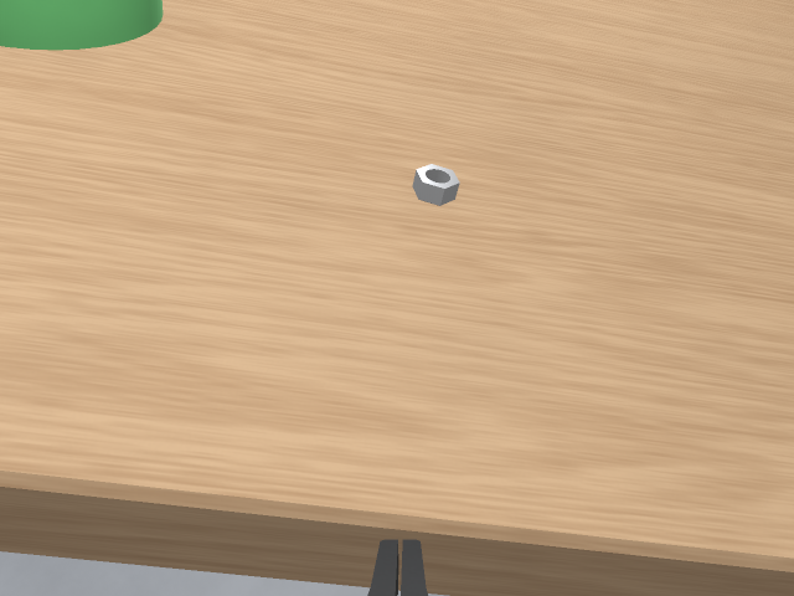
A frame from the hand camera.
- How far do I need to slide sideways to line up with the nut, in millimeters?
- 9 mm to the right
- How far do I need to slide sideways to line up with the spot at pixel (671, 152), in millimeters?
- 110 mm to the right
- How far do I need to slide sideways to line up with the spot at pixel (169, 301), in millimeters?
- 57 mm to the left
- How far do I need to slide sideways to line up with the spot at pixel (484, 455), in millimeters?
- 17 mm to the right
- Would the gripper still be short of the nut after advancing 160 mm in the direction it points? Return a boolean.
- False
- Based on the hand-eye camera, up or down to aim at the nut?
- Up
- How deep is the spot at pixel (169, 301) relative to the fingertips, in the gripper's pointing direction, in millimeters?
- About 57 mm
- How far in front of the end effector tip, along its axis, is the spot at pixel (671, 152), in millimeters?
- About 187 mm
